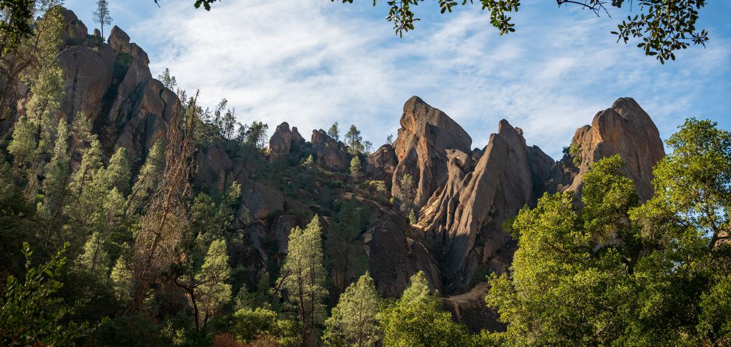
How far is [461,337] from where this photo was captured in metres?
20.2

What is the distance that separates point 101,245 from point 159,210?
26278mm

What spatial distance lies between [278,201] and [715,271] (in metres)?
56.8

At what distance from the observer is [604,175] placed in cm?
2064

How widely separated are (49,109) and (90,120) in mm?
6879

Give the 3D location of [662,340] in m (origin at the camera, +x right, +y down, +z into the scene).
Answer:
(8.78, 4.94, 14.67)

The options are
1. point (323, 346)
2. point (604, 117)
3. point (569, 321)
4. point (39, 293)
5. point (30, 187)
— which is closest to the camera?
point (39, 293)

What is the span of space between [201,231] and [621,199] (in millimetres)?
44851

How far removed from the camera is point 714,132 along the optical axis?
56.3 ft

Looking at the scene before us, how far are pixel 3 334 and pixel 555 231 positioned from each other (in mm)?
17312

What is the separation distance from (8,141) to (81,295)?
4687 centimetres

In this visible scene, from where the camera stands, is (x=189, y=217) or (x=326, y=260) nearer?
(x=189, y=217)

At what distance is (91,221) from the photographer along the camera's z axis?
4173 cm

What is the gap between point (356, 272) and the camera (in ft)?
186

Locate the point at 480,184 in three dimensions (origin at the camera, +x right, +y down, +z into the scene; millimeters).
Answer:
(17911, 1701, 76526)

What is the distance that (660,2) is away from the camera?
6350 millimetres

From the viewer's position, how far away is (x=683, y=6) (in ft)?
20.8

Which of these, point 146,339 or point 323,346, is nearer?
point 146,339

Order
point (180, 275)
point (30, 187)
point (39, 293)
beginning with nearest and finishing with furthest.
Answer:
point (39, 293), point (180, 275), point (30, 187)

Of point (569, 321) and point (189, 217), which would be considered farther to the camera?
point (189, 217)

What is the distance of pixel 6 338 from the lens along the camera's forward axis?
6764 millimetres

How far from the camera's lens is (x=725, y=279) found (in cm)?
1448

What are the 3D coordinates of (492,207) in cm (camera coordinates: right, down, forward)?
(1947, 523, 7549)
